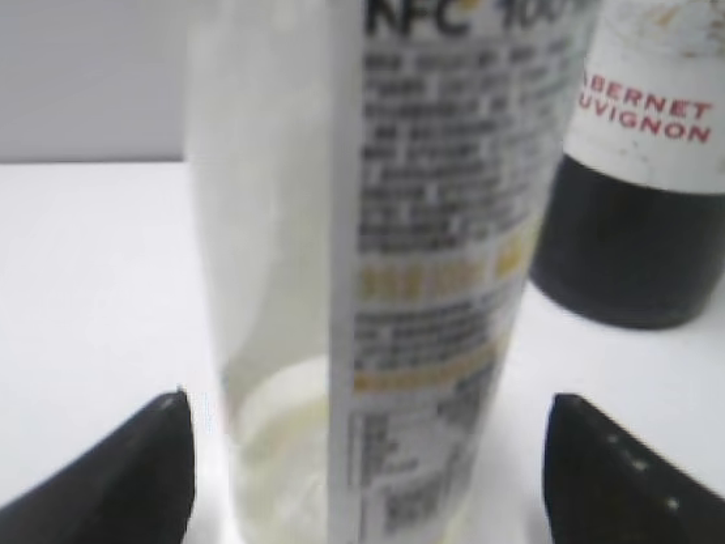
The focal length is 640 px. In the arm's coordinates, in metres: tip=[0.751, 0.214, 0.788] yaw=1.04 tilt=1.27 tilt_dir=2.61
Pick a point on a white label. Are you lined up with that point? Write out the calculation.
White label: pixel (674, 105)
Spot straight below the gripper: (365, 533)
Gap right in the picture ≈ 0.072 m
Gap up in the picture ≈ 0.070 m
Picture right, in the arm's axes = (cos(yaw), sin(yaw)) = (cos(1.04), sin(1.04)) = (0.506, 0.862)
Picture up, in the arm's axes = (-sin(yaw), cos(yaw)) = (-0.862, 0.506)
Move = gap right × picture right + gap up × picture up = 0.072 × (0.506, 0.862) + 0.070 × (-0.862, 0.506) = (-0.024, 0.097) m
Goal = tip + move = (0.751, 0.214) + (-0.024, 0.097) = (0.727, 0.311) m
Distance to move = √((-0.024)² + 0.097²) = 0.100 m
Lined up (within 0.02 m)? 0.100 ≥ 0.02, so no
